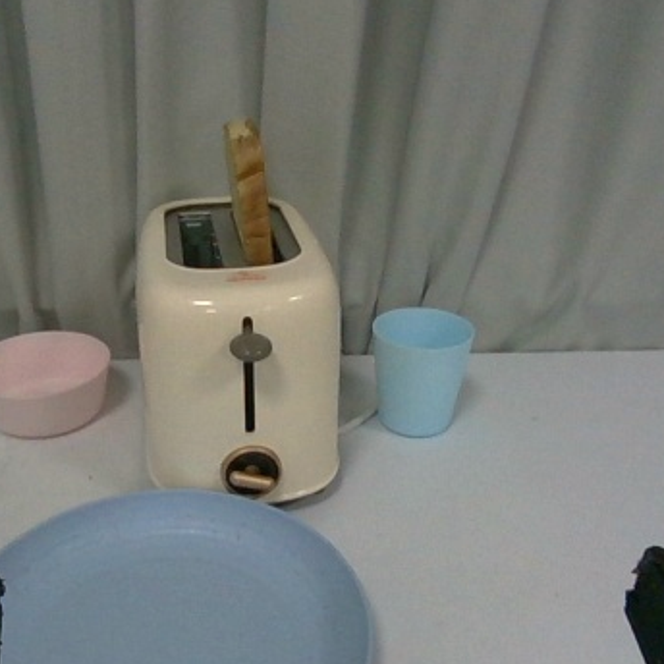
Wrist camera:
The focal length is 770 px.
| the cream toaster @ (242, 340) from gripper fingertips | 350 mm |
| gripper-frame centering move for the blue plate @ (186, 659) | left by 28 mm / down by 256 mm |
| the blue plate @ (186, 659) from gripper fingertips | 333 mm |
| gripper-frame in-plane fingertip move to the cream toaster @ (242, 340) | right by 2 mm / down by 122 mm |
